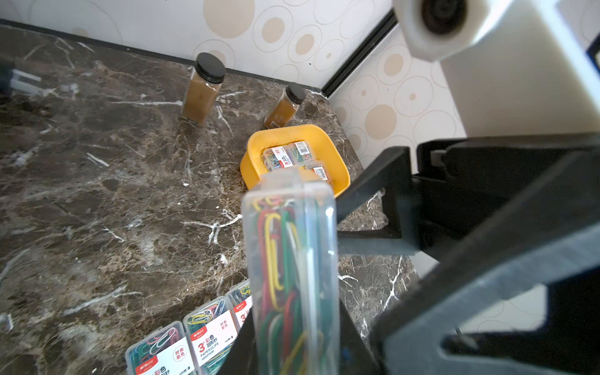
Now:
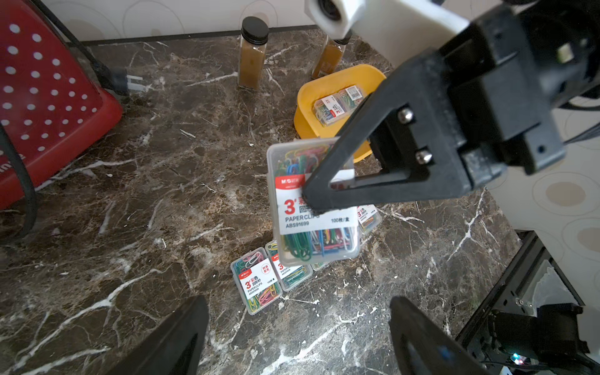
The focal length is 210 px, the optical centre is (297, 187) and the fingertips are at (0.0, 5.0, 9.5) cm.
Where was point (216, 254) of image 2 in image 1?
[105, 334]
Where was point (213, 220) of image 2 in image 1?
[111, 282]
